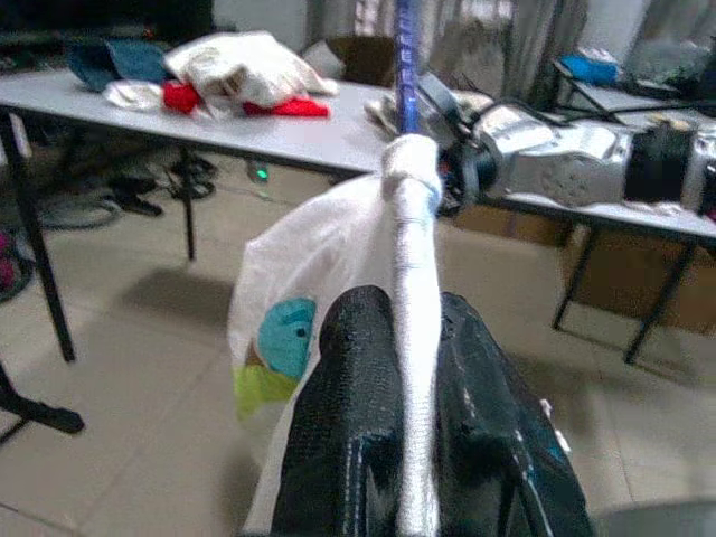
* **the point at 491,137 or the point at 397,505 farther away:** the point at 491,137
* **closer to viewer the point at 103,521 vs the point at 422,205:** the point at 422,205
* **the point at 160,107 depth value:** 844 millimeters
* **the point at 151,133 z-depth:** 763 millimeters
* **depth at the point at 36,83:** 911 millimeters
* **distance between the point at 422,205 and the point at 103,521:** 1067 millimeters
